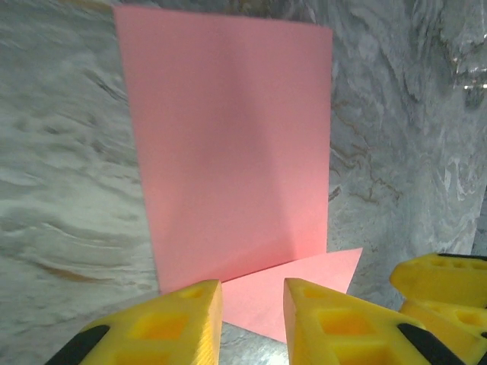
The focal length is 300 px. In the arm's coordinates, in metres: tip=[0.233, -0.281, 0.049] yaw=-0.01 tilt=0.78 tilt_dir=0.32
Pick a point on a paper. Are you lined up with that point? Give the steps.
Paper: at (229, 91)
Spot straight below the gripper: (189, 256)
Gap right in the picture ≈ 0.020 m
Gap up in the picture ≈ 0.064 m
Picture right, in the arm's axes = (cos(yaw), sin(yaw)) = (cos(-0.01), sin(-0.01)) = (1.000, -0.010)
Picture up, in the arm's axes = (-sin(yaw), cos(yaw)) = (0.010, 1.000)
Move = gap right × picture right + gap up × picture up = 0.020 × (1.000, -0.010) + 0.064 × (0.010, 1.000) = (0.021, 0.064) m
Target = tip + move = (0.233, -0.281) + (0.021, 0.064) = (0.254, -0.217) m
Length of the move = √(0.021² + 0.064²) = 0.067 m
Lined up (within 0.02 m)? 0.067 ≥ 0.02, so no
